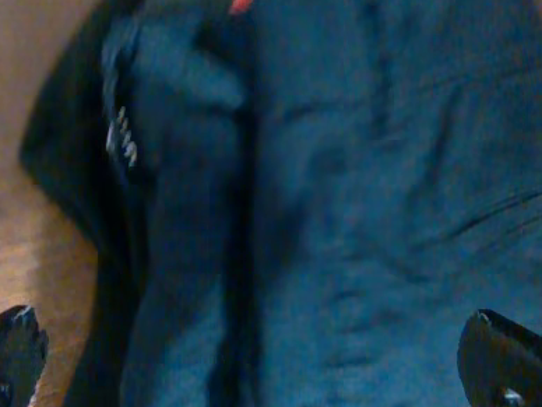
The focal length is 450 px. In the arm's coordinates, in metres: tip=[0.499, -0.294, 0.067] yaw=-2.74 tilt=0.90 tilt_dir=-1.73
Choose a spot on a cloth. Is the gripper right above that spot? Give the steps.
Cloth: at (396, 221)
Going straight down, the gripper lands at: (181, 326)
Offset right in the image ≈ 0.066 m
Offset up in the image ≈ 0.033 m
Image right, in the arm's axes = (cos(yaw), sin(yaw)) = (cos(-2.74), sin(-2.74)) = (-0.920, -0.391)
Image up, in the arm's axes = (-sin(yaw), cos(yaw)) = (0.391, -0.920)
Move = offset right * image right + offset up * image up = 0.066 * (-0.920, -0.391) + 0.033 * (0.391, -0.920) = (-0.048, -0.056) m
Goal = tip + move = (0.499, -0.294) + (-0.048, -0.056) = (0.451, -0.350) m
Length of the move = sqrt((-0.048)^2 + (-0.056)^2) = 0.074 m
Lined up (within 0.02 m)? 0.074 >= 0.02, so no
